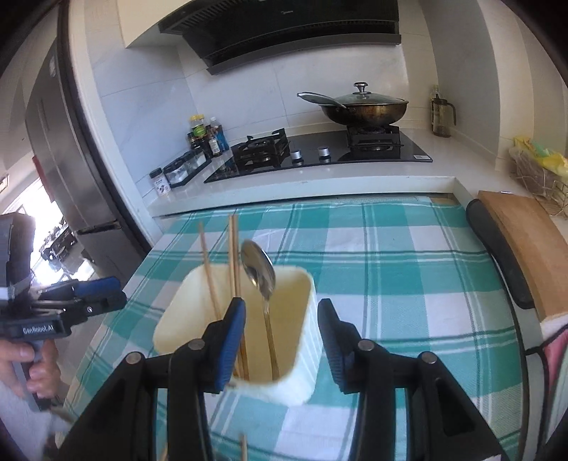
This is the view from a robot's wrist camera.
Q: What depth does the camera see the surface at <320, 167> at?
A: Estimated at 58.3 cm.
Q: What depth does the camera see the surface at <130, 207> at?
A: Estimated at 67.1 cm.
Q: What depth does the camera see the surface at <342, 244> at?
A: Estimated at 41.7 cm.
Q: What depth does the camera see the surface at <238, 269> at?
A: Estimated at 25.1 cm.
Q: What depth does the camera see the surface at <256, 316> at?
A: Estimated at 26.2 cm.
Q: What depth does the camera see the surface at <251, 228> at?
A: Estimated at 52.9 cm.
